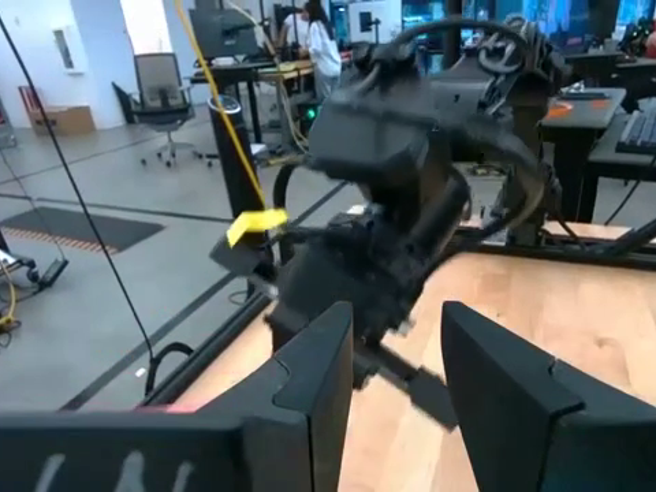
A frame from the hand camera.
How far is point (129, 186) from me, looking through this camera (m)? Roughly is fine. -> 4.5 m
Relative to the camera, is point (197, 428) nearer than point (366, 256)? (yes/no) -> Yes
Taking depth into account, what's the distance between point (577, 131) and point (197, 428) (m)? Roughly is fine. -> 1.2 m
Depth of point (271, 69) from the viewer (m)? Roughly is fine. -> 4.7 m
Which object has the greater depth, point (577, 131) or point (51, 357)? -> Point (51, 357)
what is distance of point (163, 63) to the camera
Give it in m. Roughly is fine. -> 4.9 m
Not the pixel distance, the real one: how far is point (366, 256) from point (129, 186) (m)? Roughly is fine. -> 4.7 m
